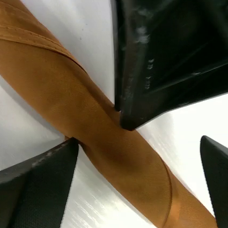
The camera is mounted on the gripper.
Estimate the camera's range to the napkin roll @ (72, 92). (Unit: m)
Roughly 0.133 m.
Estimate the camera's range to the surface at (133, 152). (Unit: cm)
Roughly 14.5 cm.
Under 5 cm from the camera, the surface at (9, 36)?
No.
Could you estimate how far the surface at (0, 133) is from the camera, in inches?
Roughly 5.7 in.
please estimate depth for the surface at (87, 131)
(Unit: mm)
Roughly 138 mm.
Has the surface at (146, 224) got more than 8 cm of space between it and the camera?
Yes.
